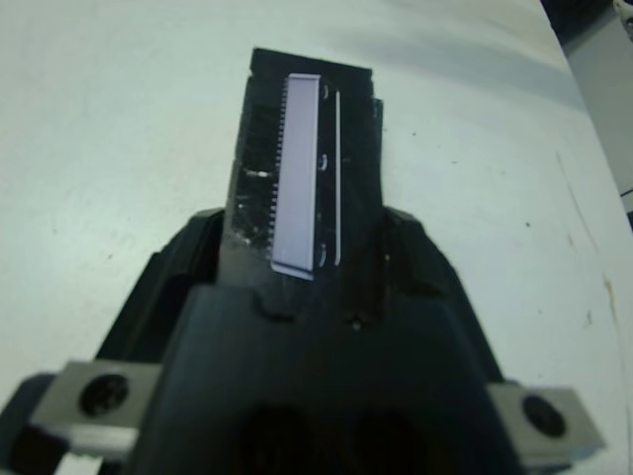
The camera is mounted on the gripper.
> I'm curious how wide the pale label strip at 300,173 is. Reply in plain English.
Best guess: 0.5 inches.
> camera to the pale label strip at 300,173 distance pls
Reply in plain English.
Roughly 4.3 inches from the viewpoint.
